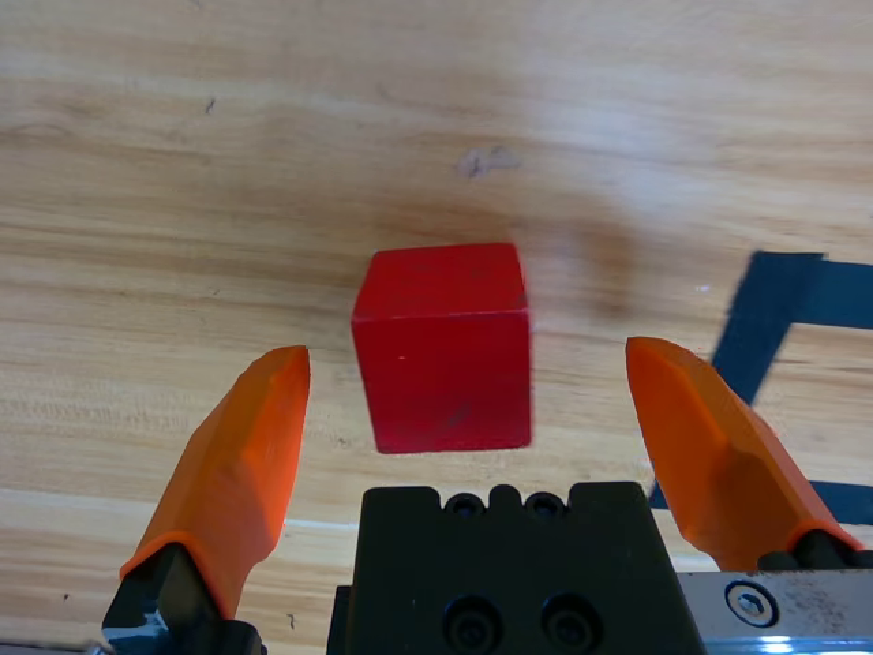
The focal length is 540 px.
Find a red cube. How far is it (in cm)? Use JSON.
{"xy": [441, 328], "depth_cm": 11.5}
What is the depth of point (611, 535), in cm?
7.1
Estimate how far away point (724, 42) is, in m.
0.122
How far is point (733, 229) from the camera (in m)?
0.145
